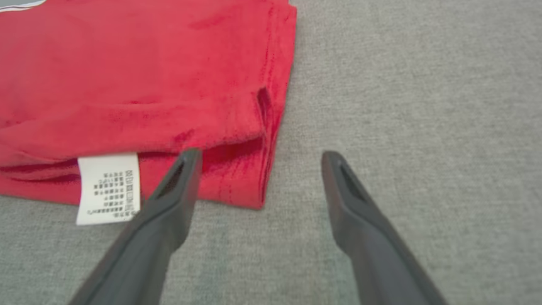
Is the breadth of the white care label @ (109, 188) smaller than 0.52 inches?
nope
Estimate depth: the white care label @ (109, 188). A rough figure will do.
14 centimetres
